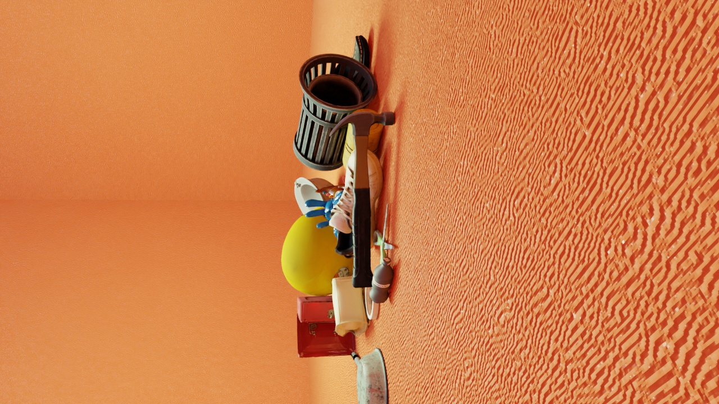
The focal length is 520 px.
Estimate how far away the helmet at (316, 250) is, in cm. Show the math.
Edge pixels: (316, 216), (316, 295)
Physical size across the line of sight: about 20.2 cm
Apparent size = 295 - 216 = 79 px
Depth = focal length * physical size / apparent size = 520 * 20.2 / 79 = 133.0 cm
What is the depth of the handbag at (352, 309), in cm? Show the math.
Edge pixels: (349, 276), (355, 335)
Physical size across the line of sight: about 13.9 cm
Apparent size = sqrt((355 - 349)^2 + (335 - 276)^2) = 59 px
Depth = focal length * physical size / apparent size = 520 * 13.9 / 59 = 122.5 cm
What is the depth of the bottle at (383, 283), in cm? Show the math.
Edge pixels: (386, 257), (377, 303)
Physical size across the line of sight: about 8.6 cm
Apparent size = sqrt((386 - 377)^2 + (303 - 257)^2) = 47 px
Depth = focal length * physical size / apparent size = 520 * 8.6 / 47 = 95.1 cm
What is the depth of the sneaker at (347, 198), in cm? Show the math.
Edge pixels: (368, 150), (348, 233)
Physical size across the line of sight: about 17.5 cm
Apparent size = sqrt((368 - 348)^2 + (233 - 150)^2) = 85 px
Depth = focal length * physical size / apparent size = 520 * 17.5 / 85 = 107.1 cm
